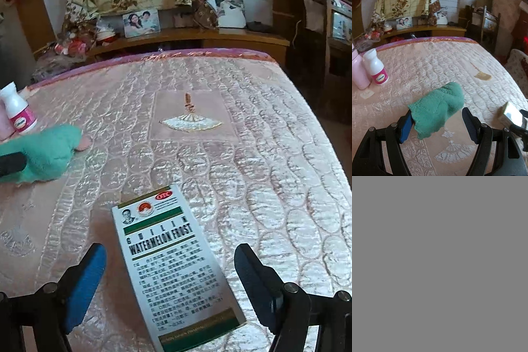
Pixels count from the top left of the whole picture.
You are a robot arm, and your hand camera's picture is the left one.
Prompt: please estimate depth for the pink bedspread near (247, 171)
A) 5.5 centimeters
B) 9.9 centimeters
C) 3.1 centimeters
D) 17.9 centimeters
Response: D

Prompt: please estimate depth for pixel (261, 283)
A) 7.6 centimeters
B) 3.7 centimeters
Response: A

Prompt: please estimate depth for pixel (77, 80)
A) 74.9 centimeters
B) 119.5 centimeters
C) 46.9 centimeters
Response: C

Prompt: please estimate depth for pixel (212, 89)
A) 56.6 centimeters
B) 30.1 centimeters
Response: B

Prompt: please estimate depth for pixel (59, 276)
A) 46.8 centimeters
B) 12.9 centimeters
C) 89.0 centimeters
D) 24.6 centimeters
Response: B

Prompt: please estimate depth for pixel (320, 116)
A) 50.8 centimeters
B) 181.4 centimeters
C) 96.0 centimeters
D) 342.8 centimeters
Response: C

